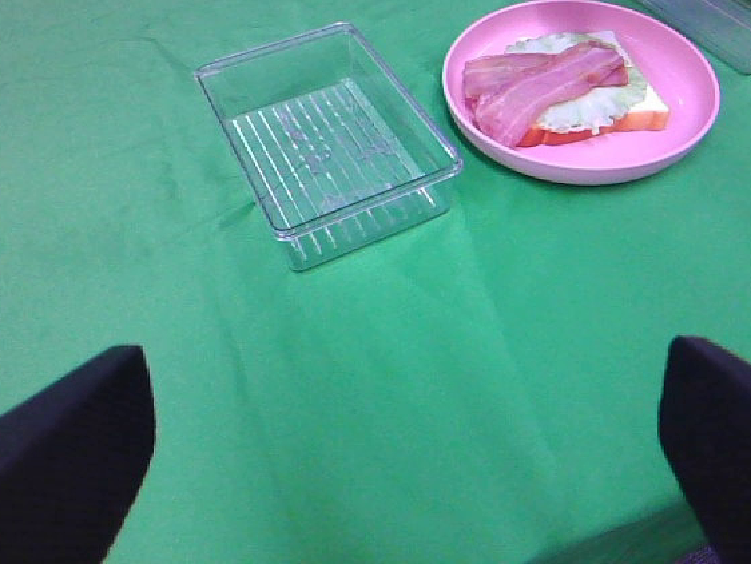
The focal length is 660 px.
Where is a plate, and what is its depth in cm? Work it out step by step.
Pixel: (616, 157)
Edges: (444, 91), (719, 91)
Size in pixels = 719 − 444 = 275 px
Actual size ≈ 20.9 cm
Depth = focal length × actual size ÷ size in pixels = 660 × 20.9 ÷ 275 = 50.2 cm
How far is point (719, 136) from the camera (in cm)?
51.3
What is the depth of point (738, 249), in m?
0.443
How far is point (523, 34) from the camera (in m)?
0.579
